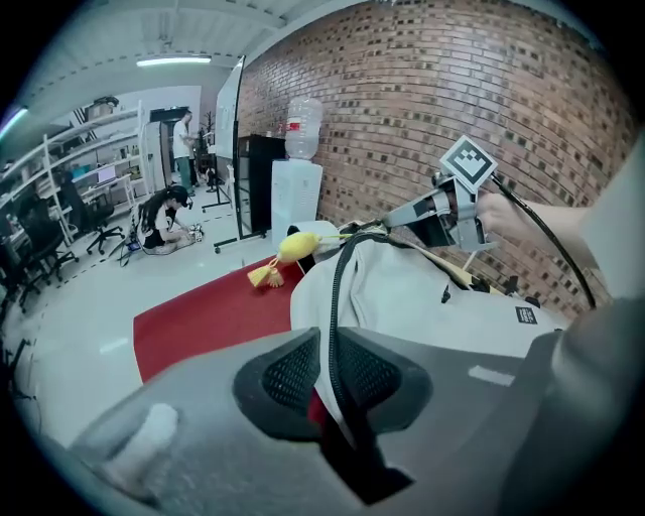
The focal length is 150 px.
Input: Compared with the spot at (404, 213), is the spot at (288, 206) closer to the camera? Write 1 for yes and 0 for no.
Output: 0
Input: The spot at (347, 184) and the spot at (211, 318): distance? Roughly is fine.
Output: 118 cm
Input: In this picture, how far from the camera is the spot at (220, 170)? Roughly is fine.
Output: 267 cm
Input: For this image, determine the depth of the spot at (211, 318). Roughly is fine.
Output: 15 cm
